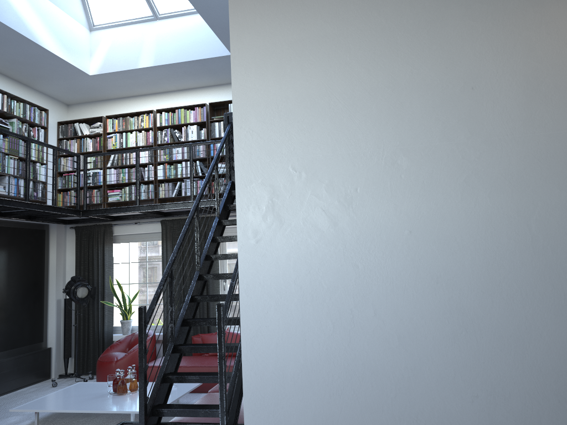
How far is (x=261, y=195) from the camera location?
2.78 meters

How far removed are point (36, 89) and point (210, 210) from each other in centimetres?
345

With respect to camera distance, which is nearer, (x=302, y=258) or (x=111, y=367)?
(x=302, y=258)

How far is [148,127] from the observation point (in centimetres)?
788

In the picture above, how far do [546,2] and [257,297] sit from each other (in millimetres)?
2202

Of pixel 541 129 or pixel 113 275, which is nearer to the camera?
pixel 541 129

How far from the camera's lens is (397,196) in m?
2.62

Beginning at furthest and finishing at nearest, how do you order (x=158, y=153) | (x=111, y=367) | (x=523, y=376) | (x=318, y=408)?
(x=158, y=153)
(x=111, y=367)
(x=318, y=408)
(x=523, y=376)

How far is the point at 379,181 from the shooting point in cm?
265

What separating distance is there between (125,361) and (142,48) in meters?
4.46

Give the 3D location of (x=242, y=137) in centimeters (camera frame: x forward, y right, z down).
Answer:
(285, -24, -32)

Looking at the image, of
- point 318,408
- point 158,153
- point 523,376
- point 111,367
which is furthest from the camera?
point 158,153

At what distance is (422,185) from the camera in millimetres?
2596

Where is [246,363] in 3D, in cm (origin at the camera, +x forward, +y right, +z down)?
(268, -20, 93)

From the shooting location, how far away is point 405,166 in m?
2.63

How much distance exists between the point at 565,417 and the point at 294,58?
2295mm

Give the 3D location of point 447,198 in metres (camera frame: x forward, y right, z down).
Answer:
(2.56, 0.86, 0.03)

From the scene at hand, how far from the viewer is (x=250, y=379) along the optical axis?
8.73 ft

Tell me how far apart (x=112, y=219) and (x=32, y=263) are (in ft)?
4.42

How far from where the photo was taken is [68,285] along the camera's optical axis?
23.8 feet

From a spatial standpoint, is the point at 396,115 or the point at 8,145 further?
the point at 8,145

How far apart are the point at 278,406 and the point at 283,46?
79.2 inches

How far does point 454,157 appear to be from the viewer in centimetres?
258
